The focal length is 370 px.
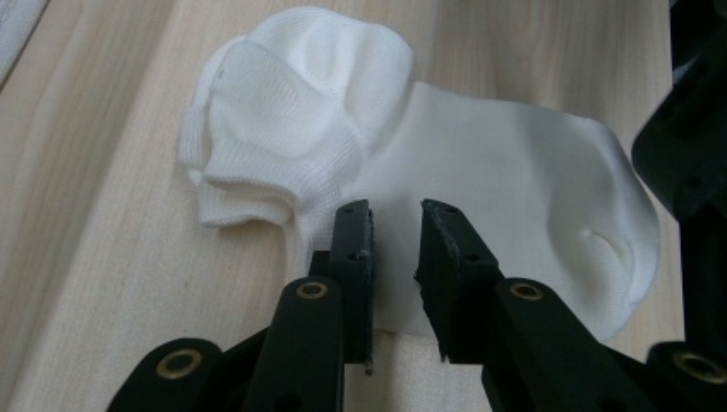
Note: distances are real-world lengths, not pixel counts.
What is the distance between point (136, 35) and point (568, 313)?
0.501ft

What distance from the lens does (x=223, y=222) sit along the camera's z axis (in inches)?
4.44

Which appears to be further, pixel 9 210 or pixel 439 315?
pixel 9 210

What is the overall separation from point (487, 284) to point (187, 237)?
0.298ft

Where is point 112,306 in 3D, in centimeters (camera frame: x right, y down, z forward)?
(-7.4, 2.9, 10.9)

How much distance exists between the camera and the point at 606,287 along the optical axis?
0.337ft

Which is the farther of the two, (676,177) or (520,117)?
(520,117)

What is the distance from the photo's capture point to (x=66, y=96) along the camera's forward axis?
120mm

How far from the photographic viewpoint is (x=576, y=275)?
0.353 feet

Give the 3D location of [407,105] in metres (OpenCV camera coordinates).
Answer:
(0.014, -0.033, 0.121)

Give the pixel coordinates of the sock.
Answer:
(504, 155)

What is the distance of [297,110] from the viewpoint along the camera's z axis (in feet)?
0.33

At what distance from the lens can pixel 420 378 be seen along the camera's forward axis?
0.12 metres

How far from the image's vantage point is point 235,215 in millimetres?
101

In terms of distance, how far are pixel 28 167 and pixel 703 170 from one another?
7.23 inches

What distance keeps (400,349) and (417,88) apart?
0.09m

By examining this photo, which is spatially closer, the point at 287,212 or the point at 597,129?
the point at 287,212

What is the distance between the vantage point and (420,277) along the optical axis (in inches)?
3.87
